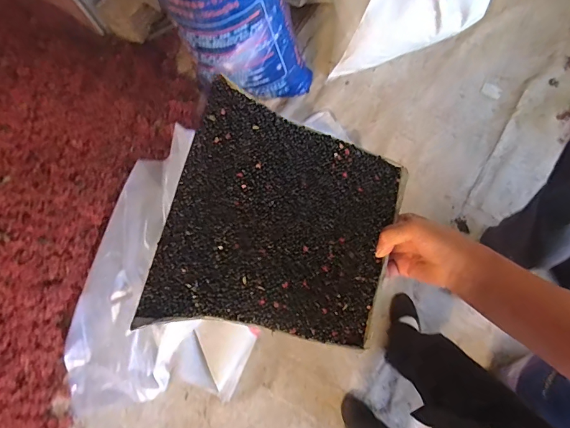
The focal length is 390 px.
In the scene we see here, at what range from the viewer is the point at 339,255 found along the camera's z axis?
1.319 ft

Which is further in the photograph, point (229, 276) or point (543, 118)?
point (543, 118)

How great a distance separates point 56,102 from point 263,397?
47.53 inches

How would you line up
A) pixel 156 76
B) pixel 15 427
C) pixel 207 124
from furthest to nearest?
1. pixel 156 76
2. pixel 15 427
3. pixel 207 124

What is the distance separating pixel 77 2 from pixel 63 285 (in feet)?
3.24

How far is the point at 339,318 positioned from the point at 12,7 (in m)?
1.85

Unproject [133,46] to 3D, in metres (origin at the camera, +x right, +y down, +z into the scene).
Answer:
(-0.559, -0.623, 1.517)

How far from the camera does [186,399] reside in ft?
4.10

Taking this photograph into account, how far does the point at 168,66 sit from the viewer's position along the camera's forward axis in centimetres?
151.8

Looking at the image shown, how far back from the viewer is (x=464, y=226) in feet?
4.15

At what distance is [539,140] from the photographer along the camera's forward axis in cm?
127.8

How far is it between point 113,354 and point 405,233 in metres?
1.21

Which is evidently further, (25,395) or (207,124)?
(25,395)

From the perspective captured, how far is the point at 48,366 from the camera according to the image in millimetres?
1323

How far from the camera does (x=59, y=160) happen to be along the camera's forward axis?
1367mm

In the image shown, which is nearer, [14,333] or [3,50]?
[14,333]

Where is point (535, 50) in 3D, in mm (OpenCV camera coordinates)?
(883, -575, 1313)

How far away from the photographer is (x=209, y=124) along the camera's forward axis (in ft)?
1.41

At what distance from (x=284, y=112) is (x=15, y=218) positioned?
948 mm

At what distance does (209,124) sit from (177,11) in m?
0.80

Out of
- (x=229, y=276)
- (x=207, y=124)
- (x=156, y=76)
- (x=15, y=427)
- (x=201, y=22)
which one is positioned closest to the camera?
(x=229, y=276)

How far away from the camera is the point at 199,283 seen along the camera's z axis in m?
0.39

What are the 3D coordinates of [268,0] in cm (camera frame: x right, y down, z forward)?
(-4.4, -59.9, 111.1)
